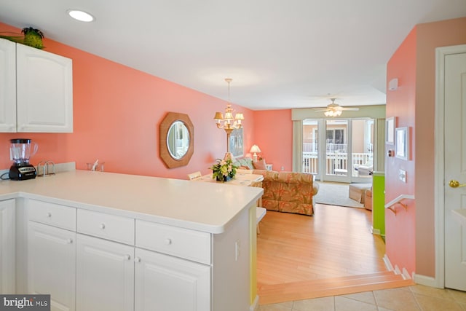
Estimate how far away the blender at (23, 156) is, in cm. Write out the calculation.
Opposite edges: (24, 138), (22, 180)
Actual size ≈ 37.6 cm
Size in the image = √((24 − 22)² + (180 − 138)²) = 42 px
Focal length ≈ 230 px
Distance from the camera = focal length × actual size ÷ size in the image = 230 × 37.6 ÷ 42 = 205.9 cm
